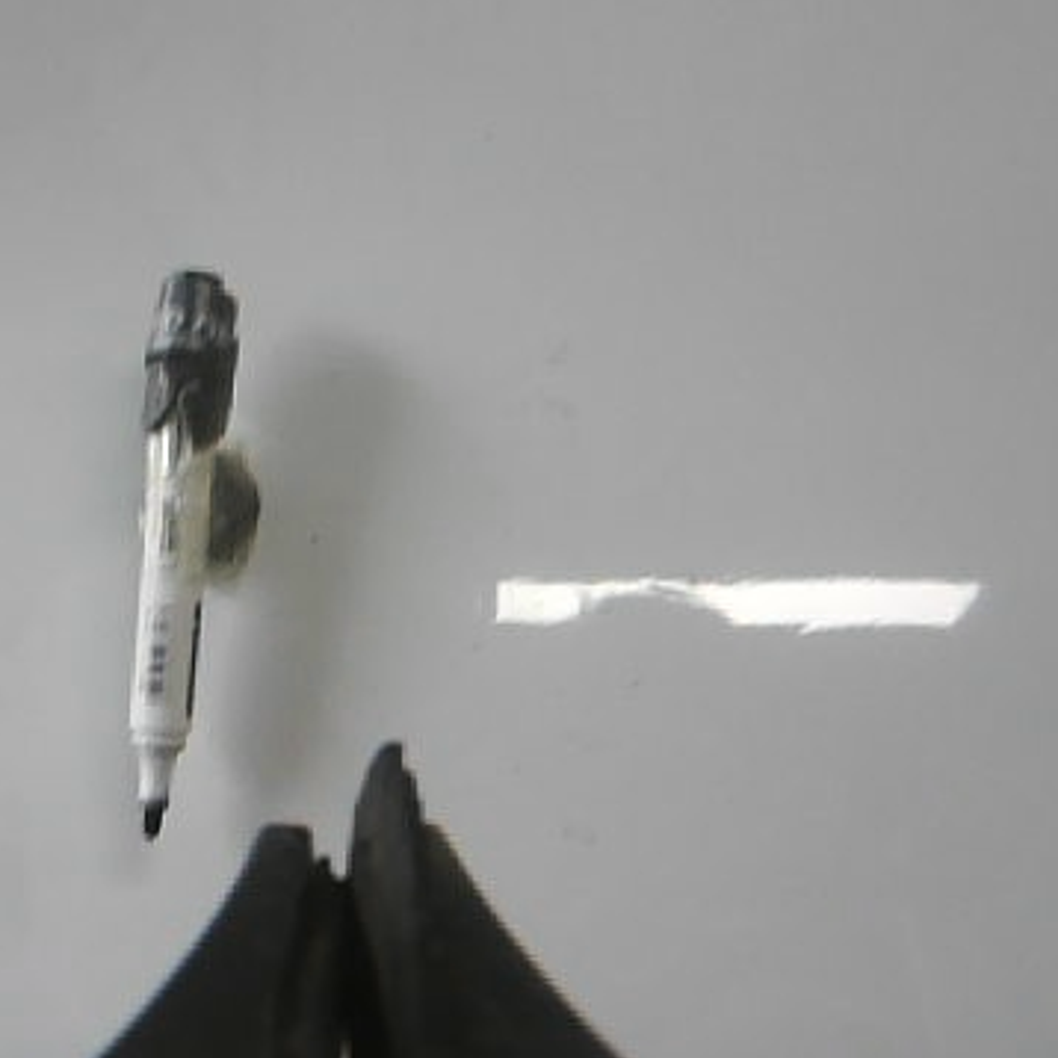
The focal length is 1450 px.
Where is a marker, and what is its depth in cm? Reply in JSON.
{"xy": [193, 335], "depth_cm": 33.6}
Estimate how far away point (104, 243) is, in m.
0.375
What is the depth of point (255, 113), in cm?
37.6
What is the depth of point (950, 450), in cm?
36.2
